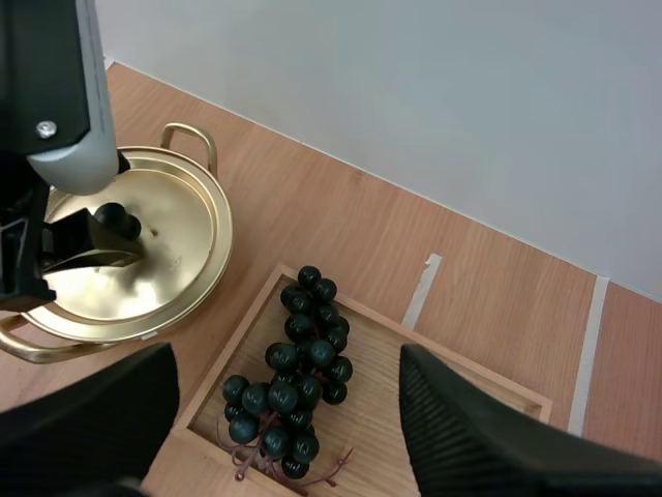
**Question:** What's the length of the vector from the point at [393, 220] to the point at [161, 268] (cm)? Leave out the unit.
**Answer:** 23.0

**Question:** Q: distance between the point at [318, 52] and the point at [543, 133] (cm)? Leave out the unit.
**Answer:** 19.4

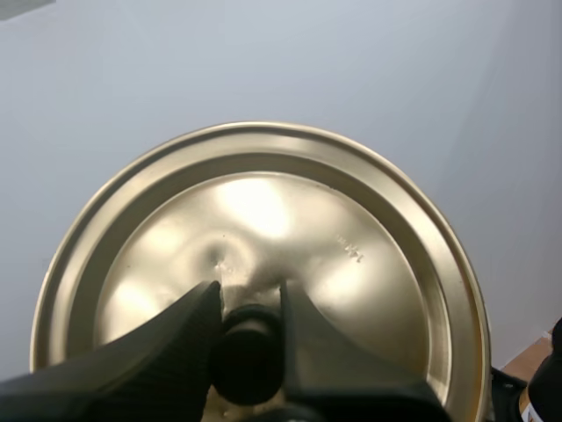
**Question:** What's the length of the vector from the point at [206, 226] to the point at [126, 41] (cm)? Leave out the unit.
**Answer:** 35.4

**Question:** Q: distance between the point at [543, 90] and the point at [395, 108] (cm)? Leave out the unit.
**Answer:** 27.6

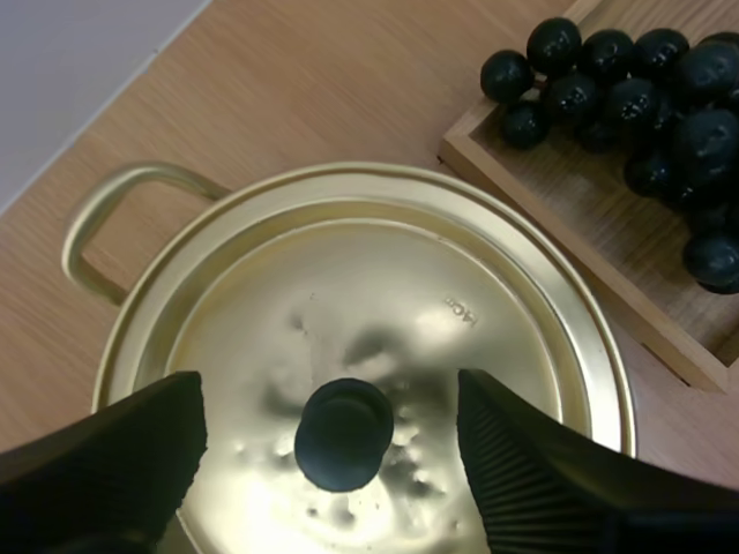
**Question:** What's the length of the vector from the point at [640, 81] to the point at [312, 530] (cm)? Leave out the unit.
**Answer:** 19.2

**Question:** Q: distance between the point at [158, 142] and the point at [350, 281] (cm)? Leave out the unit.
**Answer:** 15.3

